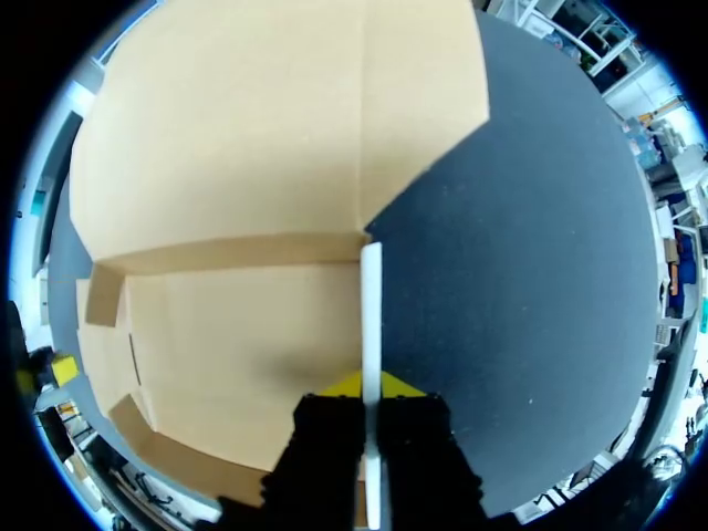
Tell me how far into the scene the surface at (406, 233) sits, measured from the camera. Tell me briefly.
Somewhere near 114 millimeters.
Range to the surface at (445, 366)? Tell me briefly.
Close to 114 millimeters.
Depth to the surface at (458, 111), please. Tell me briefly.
It's 117 millimeters away.
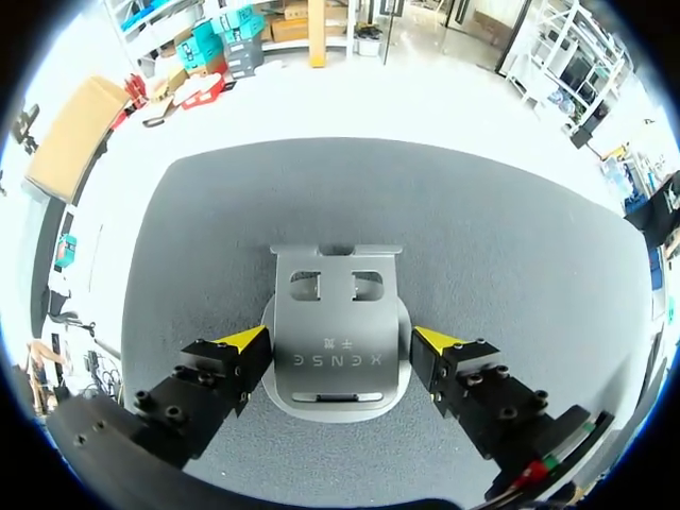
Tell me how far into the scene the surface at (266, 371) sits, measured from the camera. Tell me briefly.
Somewhere near 104 millimeters.
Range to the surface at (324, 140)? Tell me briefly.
Close to 152 millimeters.
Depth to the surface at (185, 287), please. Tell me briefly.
It's 117 millimeters away.
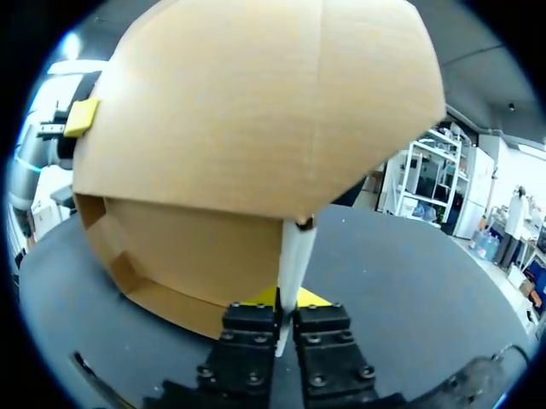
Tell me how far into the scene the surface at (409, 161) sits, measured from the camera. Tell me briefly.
Somewhere near 2147 millimeters.
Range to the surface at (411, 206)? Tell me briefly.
Close to 2393 millimeters.
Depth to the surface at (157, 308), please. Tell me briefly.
It's 130 millimeters away.
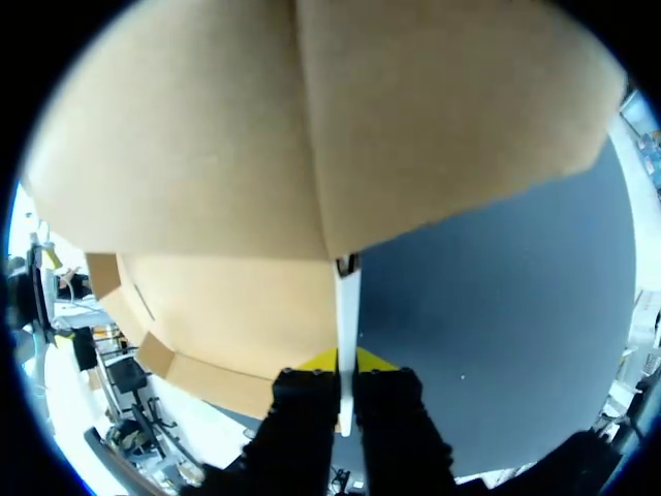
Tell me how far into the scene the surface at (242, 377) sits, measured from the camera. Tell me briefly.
Somewhere near 155 millimeters.
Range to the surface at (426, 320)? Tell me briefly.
Close to 166 millimeters.
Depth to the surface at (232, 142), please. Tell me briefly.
It's 87 millimeters away.
